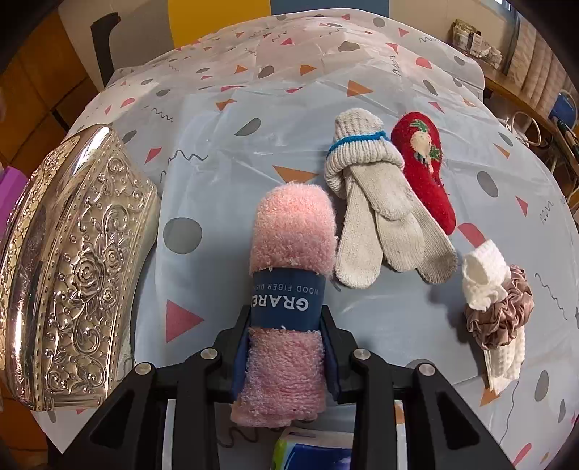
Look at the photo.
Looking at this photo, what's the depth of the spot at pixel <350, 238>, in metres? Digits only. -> 0.122
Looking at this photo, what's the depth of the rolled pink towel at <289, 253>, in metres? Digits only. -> 0.095
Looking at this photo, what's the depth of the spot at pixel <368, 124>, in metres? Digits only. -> 0.118
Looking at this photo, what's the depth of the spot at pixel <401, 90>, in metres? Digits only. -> 0.184
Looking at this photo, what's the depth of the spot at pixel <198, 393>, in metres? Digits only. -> 0.055
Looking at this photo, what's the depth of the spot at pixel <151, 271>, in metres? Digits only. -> 0.144
